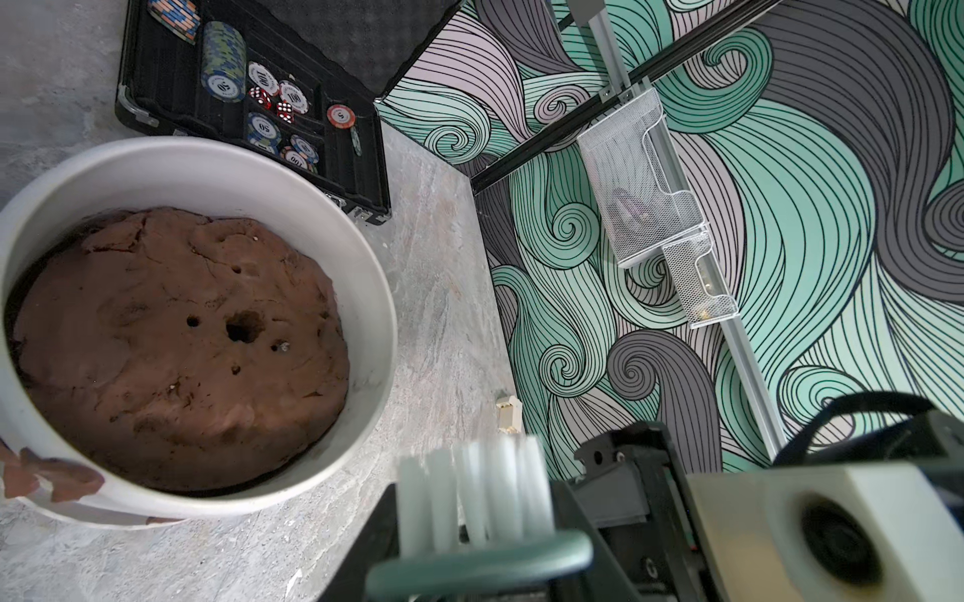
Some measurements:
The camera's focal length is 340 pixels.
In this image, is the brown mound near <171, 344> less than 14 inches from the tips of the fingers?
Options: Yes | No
Yes
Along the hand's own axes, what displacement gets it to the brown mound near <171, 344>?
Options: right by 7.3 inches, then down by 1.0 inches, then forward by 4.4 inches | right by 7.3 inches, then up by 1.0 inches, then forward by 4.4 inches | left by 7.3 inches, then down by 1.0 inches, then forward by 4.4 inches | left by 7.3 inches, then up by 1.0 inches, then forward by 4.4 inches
left by 7.3 inches, then down by 1.0 inches, then forward by 4.4 inches
